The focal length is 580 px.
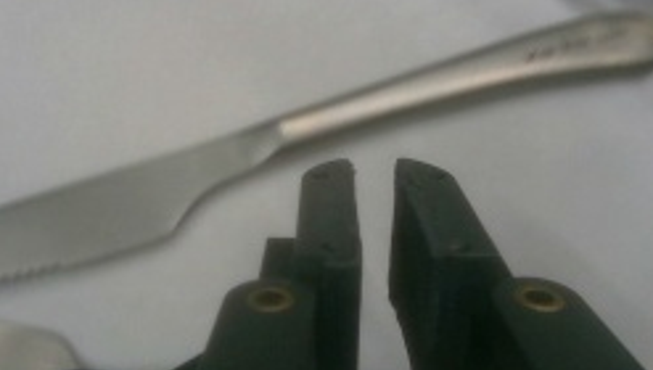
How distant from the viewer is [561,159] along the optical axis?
0.146 meters

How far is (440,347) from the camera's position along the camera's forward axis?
7.6 cm

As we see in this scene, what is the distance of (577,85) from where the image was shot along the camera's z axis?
153mm

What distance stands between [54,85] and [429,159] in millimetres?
106

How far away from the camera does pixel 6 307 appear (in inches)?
5.50

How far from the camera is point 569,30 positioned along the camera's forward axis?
0.159 metres

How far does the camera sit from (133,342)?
0.136m

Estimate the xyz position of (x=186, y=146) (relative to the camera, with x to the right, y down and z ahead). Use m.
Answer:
(-0.037, -0.010, 0.152)

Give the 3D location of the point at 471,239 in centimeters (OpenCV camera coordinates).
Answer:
(2.0, 0.7, 7.8)

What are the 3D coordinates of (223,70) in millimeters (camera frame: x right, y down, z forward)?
(-29, -32, 159)

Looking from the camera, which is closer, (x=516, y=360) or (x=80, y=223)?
(x=516, y=360)

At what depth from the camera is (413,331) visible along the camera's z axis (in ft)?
0.279

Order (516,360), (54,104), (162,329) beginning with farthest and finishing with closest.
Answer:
(54,104) > (162,329) > (516,360)

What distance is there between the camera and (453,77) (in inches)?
6.11

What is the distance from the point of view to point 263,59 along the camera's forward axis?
160 millimetres

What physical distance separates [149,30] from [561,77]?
0.381 feet

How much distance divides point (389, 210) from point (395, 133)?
2.3 centimetres

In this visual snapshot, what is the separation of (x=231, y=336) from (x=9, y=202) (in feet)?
0.369

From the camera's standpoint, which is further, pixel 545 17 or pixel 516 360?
pixel 545 17

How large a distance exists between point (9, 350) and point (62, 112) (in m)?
0.063

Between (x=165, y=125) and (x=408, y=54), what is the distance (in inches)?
2.73

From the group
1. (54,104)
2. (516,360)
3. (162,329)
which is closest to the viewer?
(516,360)

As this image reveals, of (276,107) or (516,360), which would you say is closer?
(516,360)
